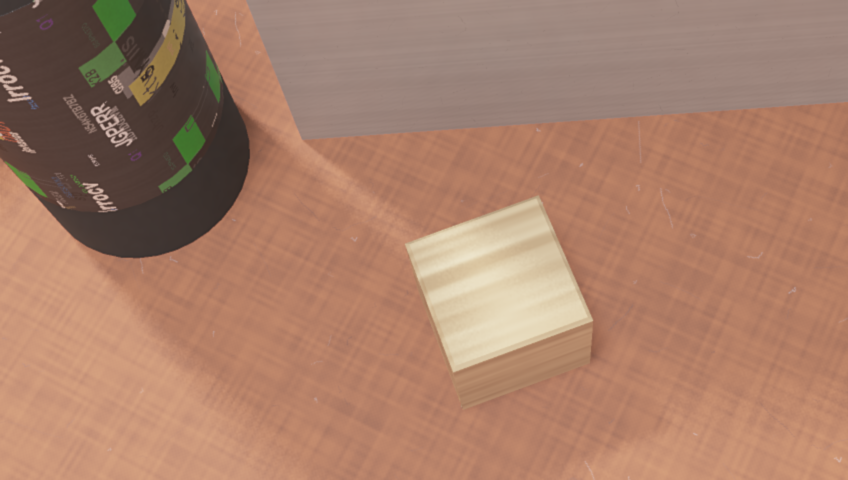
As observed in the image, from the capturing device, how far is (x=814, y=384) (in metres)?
0.404

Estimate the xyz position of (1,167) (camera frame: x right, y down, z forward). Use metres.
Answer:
(-0.155, -0.027, 0.464)

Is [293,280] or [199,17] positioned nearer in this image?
[293,280]

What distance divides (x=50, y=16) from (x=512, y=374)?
0.572 feet

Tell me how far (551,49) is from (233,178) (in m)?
0.120

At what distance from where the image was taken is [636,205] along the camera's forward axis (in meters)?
0.434

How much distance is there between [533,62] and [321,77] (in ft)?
0.229

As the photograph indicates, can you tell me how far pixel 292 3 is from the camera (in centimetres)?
37.7

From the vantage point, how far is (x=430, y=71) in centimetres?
41.5

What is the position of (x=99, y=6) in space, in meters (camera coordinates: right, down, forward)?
(-0.084, -0.060, 0.325)

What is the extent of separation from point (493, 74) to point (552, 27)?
0.032 metres

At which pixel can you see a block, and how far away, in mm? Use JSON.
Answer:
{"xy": [502, 301], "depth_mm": 378}

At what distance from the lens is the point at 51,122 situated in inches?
13.90

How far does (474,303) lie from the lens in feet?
1.241

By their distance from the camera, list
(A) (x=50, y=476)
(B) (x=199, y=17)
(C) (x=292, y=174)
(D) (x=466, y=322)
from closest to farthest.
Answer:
(D) (x=466, y=322) < (A) (x=50, y=476) < (C) (x=292, y=174) < (B) (x=199, y=17)

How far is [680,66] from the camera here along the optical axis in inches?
16.39

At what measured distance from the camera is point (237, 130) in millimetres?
438
